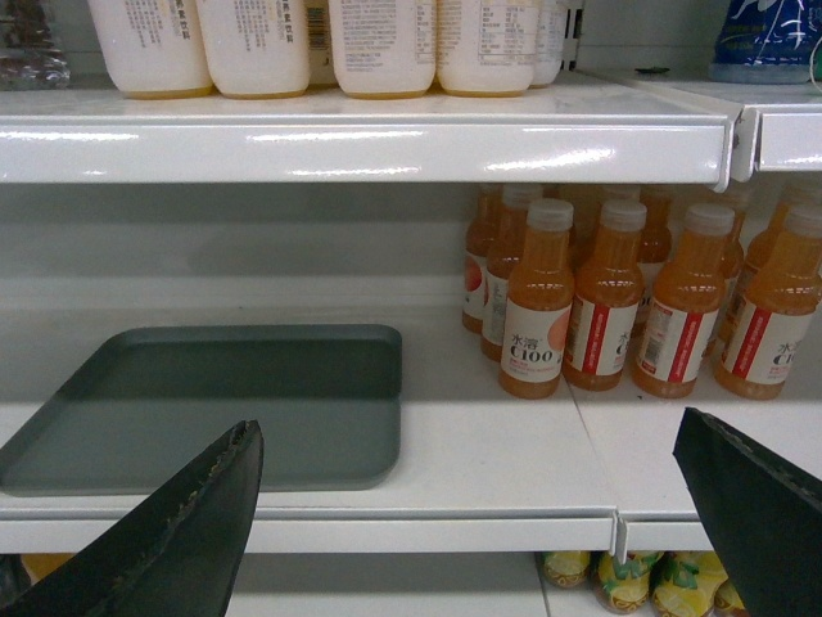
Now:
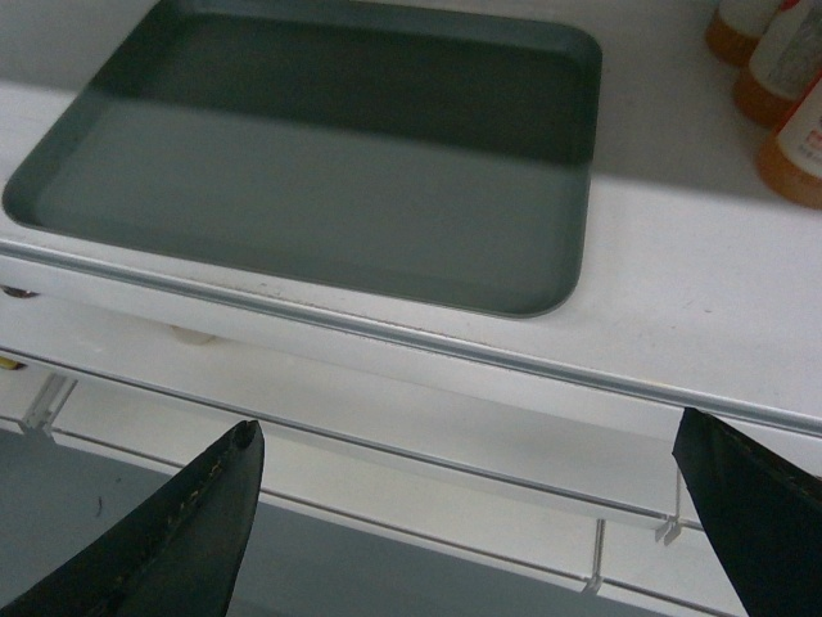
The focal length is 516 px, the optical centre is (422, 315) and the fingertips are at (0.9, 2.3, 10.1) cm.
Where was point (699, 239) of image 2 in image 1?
[473, 426]
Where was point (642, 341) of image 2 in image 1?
[447, 486]
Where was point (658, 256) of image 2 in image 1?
[450, 438]
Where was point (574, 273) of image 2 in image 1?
[397, 450]
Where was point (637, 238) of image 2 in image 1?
[436, 431]
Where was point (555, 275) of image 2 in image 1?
[387, 457]
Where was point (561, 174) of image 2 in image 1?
[385, 402]
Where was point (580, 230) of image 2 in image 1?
[400, 430]
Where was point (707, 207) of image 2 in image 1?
[475, 408]
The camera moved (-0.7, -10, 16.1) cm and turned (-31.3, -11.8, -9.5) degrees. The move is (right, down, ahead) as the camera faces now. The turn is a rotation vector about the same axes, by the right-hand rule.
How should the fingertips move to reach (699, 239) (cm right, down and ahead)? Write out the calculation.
In image 1: (473, 426)
Lens distortion: small
Without the rotation = (473, 426) rotated by (31.3, 11.8, 9.5) degrees = (594, 152)
Shift in x = 594 - 699 = -105 px
Pixels from centre = 594 - 422 = 172 px
Depth = (focal length * move right - pixels from centre * move ahead) / shift = (516 * (-0.7) - 172 * 16.1) / (-105) = (-361.2 - 2769.2) / (-105) = -3130.4 / (-105) = 29.8 cm
Right of the camera = (x - centre x) * depth / focal length = (699 - 422) * 29.8 / 516 = 16.0 cm
Down from the camera = (y - centre y) * depth / focal length = (239 - 315) * 29.8 / 516 = -4.4 cm
Offset = (right, down, depth) - fingertips = (16.0, -4.4, 29.8) - (0.9, 2.3, 10.1) = (15.1, -6.7, 19.7) cm
If I closed now, would that point be between the fingertips? no
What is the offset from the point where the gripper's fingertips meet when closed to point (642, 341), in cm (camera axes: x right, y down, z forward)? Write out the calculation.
In image 1: (447, 486)
Lens distortion: small
Without the rotation = (447, 486) rotated by (31.3, 11.8, 9.5) degrees = (551, 208)
Shift in y = 208 - 341 = -133 px
Pixels from centre = 208 - 315 = -107 px
Depth = (focal length * move down - pixels from centre * move ahead) / shift = (516 * (-10) - (-107) * 16.1) / (-133) = (-5160 - (-1722.7)) / (-133) = -3437.3 / (-133) = 25.8 cm
Right of the camera = (x - centre x) * depth / focal length = (642 - 422) * 25.8 / 516 = 11.0 cm
Down from the camera = (y - centre y) * depth / focal length = (341 - 315) * 25.8 / 516 = 1.3 cm
Offset = (right, down, depth) - fingertips = (11.0, 1.3, 25.8) - (0.9, 2.3, 10.1) = (10.1, -1.0, 15.7) cm
If I closed now, would that point be between the fingertips? no
